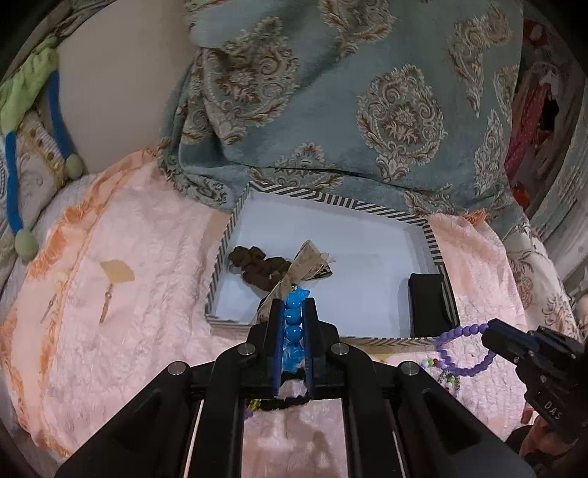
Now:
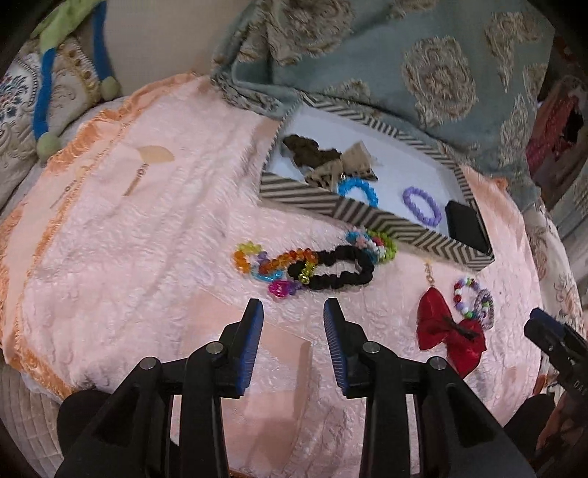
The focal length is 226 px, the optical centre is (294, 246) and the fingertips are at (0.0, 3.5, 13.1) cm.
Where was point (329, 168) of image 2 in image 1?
[277, 292]
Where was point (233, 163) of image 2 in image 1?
[183, 291]
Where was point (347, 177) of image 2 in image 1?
[299, 284]
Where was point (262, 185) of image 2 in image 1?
[210, 321]
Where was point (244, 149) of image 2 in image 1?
[193, 269]
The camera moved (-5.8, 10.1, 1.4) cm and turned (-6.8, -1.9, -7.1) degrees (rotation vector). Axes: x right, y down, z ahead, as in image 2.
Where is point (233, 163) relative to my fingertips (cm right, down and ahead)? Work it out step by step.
Match in image 1: (183, 291)
Lens distortion: too large to triangulate
Depth by eye ≈ 23.2 cm
Right of the camera ≈ -6.7 cm
Down from the camera ≈ -9.3 cm
Offset = (right, down, depth) - fingertips = (-6.7, -9.3, 23.2) - (0.0, 3.5, 13.1) = (-6.7, -12.8, 10.1) cm
Is that point where the fingertips would close? no
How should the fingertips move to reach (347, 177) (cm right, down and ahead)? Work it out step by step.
Match in image 1: (299, 284)
Lens distortion: small
Without the rotation = (299, 284) rotated by (6.8, 1.9, 7.1) degrees = (303, 258)
Disparity in y = 258 - 177 = 81 px
Pixels from centre = 258 - 246 = 12 px
Depth = (focal length × move down - pixels from centre × move ahead) / disparity = (226 × 10.1 - 12 × 1.4) / 81 = (2282.6 - 16.8) / 81 = 2265.8 / 81 = 28.0 cm
Right of the camera ≈ 7.0 cm
Down from the camera ≈ -9.1 cm
Offset = (right, down, depth) - fingertips = (7.0, -9.1, 28.0) - (0.0, 3.5, 13.1) = (7.0, -12.6, 14.9) cm
Is that point where the fingertips would close? no
